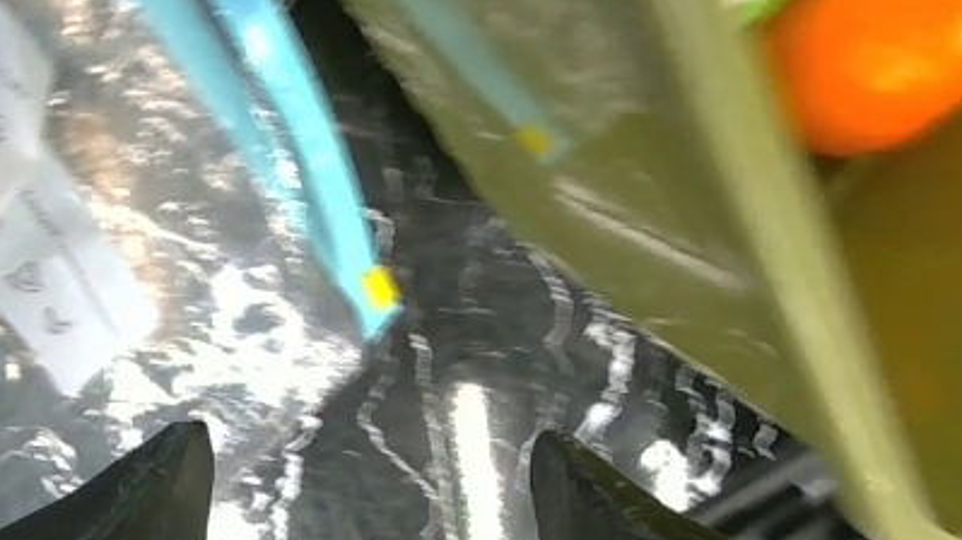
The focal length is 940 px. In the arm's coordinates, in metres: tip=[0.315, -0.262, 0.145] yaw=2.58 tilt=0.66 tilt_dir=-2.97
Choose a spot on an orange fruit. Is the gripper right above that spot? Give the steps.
Orange fruit: at (919, 13)
Going straight down, the gripper lands at: (129, 221)
Gap right in the image: about 0.180 m
Gap up in the image: about 0.055 m
Image right, in the arm's axes = (cos(yaw), sin(yaw)) = (cos(2.58), sin(2.58)) = (-0.846, 0.533)
Image up, in the arm's axes = (-sin(yaw), cos(yaw)) = (-0.533, -0.846)
Move = gap right * image right + gap up * image up = 0.180 * (-0.846, 0.533) + 0.055 * (-0.533, -0.846) = (-0.182, 0.049) m
Goal = tip + move = (0.315, -0.262) + (-0.182, 0.049) = (0.133, -0.213) m
Distance to move = sqrt((-0.182)^2 + 0.049^2) = 0.188 m
Lined up (within 0.02 m)? 0.188 >= 0.02, so no
